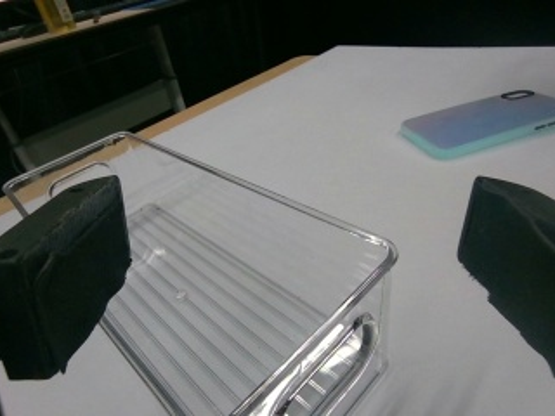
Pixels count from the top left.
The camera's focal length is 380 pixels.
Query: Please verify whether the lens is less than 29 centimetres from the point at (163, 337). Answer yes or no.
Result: Yes
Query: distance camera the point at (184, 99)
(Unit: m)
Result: 2.343 metres
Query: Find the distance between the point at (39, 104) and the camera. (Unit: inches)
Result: 63.3 inches
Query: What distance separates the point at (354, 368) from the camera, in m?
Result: 0.165 metres
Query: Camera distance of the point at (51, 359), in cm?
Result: 6.6 centimetres
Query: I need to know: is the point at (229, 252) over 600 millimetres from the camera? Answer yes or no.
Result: No
